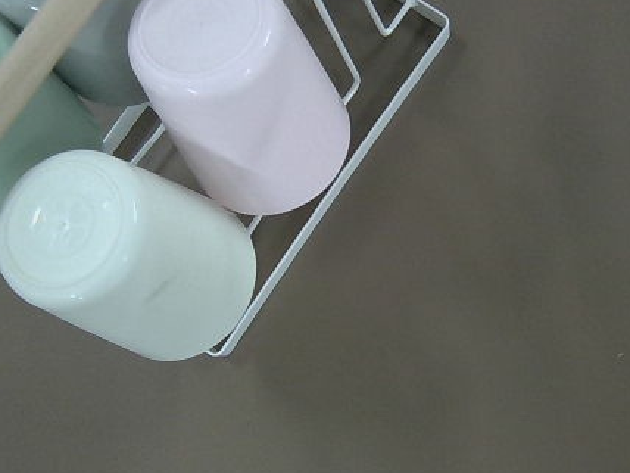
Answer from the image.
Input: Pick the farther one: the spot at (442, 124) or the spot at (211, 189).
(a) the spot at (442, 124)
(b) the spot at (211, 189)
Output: a
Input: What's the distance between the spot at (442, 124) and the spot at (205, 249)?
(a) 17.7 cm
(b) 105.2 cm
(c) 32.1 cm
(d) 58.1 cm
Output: a
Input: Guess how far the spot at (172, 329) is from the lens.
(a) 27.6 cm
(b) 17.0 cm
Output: a
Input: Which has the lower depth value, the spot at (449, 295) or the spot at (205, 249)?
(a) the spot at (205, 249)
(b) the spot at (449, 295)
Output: a
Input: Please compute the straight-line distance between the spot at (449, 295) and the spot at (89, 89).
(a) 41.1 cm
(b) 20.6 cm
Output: b
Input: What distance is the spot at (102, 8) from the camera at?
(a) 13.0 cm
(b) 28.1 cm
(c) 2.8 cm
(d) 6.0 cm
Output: b
